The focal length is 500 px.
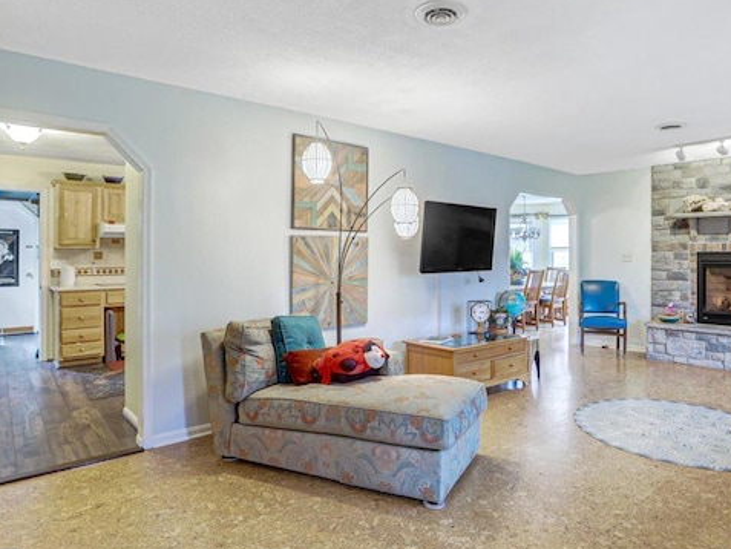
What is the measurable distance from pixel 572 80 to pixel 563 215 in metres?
8.09

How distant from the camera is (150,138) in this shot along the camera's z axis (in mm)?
3408

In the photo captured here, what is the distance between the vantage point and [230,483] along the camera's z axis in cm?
289

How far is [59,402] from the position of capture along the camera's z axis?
14.9 ft

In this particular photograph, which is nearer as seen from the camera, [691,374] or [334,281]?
[334,281]

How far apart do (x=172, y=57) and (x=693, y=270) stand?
6069 mm

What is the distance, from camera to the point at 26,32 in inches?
108

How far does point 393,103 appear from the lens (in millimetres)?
3746

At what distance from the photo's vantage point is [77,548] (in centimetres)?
232

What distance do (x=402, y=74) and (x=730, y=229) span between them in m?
4.81

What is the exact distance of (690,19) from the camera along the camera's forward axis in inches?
89.6

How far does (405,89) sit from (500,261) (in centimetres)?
290

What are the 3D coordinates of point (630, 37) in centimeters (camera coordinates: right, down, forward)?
(141, -125, 249)

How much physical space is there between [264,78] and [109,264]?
14.3ft

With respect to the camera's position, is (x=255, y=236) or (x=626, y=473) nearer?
(x=626, y=473)

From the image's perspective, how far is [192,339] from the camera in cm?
361

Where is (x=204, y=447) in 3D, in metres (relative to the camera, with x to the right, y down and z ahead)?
(-1.06, 1.15, 3.47)

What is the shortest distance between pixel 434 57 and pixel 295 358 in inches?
79.5

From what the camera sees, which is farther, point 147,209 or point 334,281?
point 334,281

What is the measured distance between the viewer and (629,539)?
2203 mm

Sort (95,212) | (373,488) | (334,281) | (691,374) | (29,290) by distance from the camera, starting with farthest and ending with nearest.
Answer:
(29,290), (95,212), (691,374), (334,281), (373,488)

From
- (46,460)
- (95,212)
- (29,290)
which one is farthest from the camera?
(29,290)

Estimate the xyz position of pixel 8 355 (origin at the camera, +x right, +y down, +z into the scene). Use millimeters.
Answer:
(-4527, 1014, 6778)
